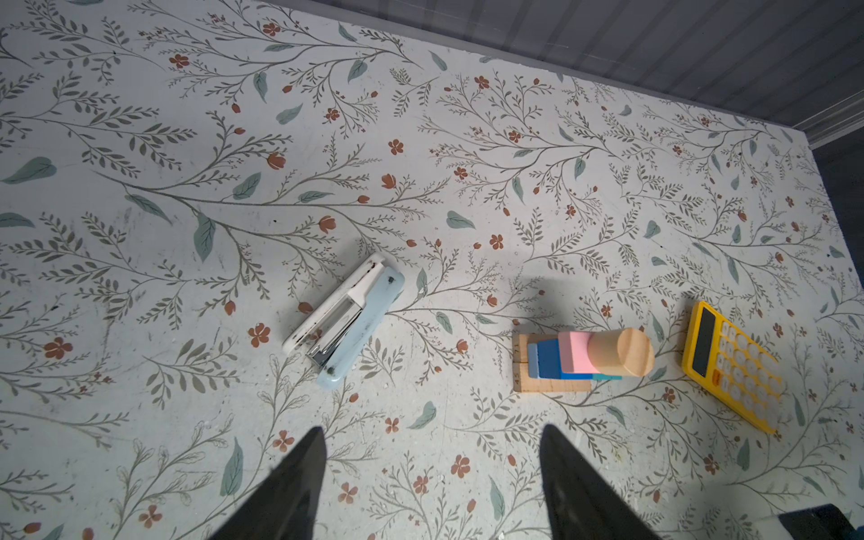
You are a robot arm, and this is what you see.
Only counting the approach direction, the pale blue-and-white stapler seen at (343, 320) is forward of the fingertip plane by 14 centimeters.
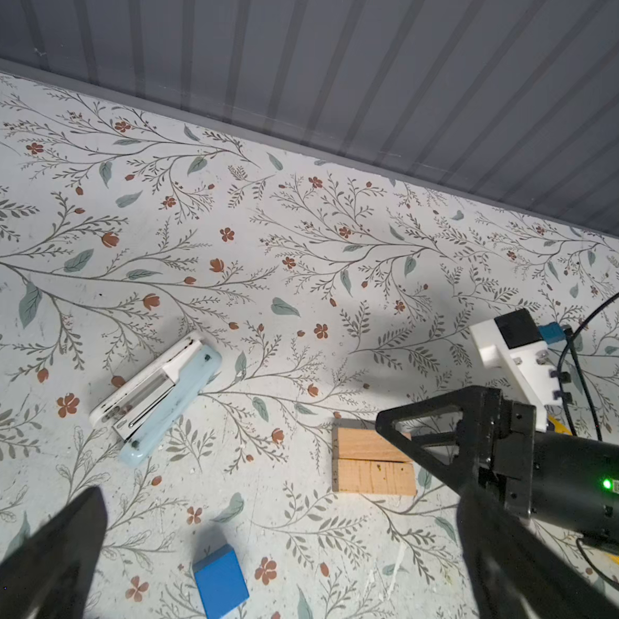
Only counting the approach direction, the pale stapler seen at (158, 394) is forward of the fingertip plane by 16 centimeters.
